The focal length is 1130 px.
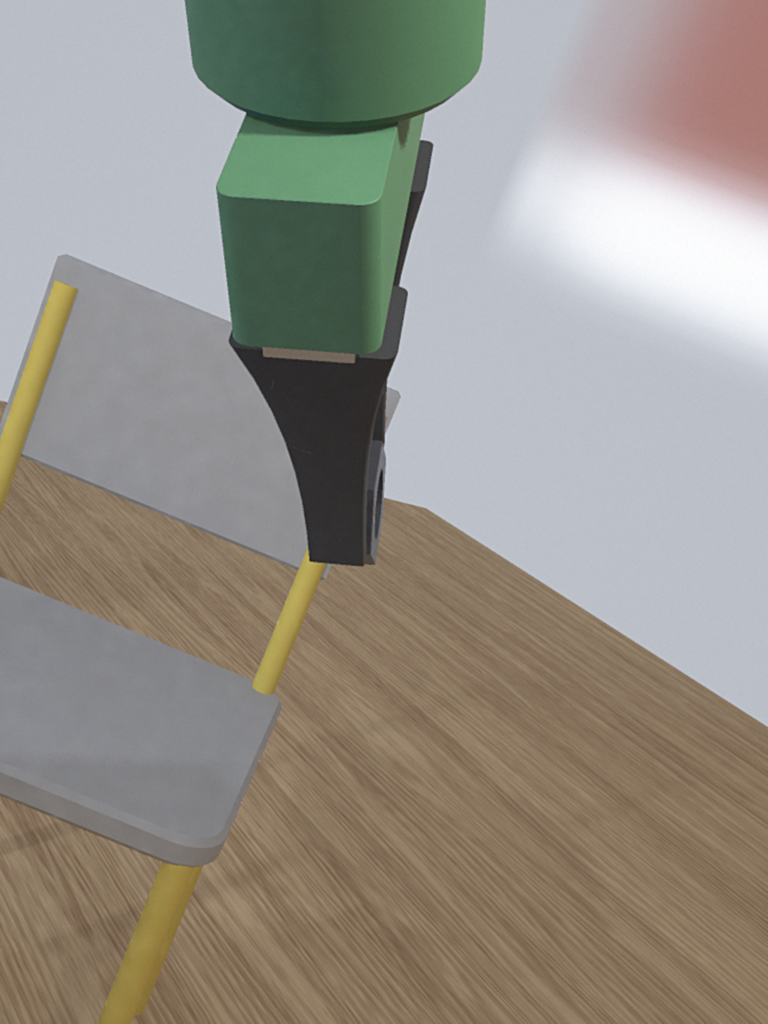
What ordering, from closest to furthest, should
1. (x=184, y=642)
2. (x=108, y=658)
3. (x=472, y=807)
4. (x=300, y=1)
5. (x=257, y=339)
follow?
(x=300, y=1) → (x=257, y=339) → (x=108, y=658) → (x=472, y=807) → (x=184, y=642)

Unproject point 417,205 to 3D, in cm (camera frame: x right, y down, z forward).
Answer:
(0.8, -7.4, 27.2)

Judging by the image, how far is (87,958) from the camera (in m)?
1.50

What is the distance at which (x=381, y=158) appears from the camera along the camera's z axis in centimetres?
20.4

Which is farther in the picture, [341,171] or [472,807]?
[472,807]

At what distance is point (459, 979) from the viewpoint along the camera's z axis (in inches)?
70.77

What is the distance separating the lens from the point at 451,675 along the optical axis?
130.12 inches

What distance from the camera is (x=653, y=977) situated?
6.741ft

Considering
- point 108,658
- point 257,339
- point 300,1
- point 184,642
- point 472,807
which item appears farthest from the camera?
point 184,642

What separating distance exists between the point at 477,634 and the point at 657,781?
0.92m

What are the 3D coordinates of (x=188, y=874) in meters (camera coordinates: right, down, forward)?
(-0.170, 0.315, 0.984)

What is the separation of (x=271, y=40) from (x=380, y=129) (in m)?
0.03

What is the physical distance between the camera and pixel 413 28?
199mm

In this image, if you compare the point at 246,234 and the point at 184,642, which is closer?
the point at 246,234

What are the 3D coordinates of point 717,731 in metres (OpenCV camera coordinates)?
(1.147, 0.755, 3.895)

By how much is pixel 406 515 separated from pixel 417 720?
2.67 metres

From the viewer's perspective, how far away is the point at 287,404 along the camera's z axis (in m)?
0.25

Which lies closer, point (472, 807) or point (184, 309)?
point (184, 309)

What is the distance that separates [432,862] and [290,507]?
42.48 inches

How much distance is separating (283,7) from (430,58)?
0.093ft

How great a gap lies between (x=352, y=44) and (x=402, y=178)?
0.131ft

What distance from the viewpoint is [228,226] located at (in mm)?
200

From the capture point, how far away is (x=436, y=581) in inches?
172.29
